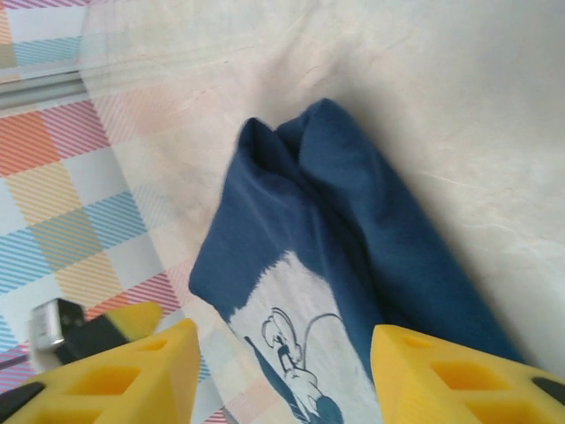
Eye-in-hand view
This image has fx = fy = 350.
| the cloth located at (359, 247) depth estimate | 148 millimeters |
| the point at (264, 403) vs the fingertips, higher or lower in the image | lower |
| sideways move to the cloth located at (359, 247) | 33 millimeters right |
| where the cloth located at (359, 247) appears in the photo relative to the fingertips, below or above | above |
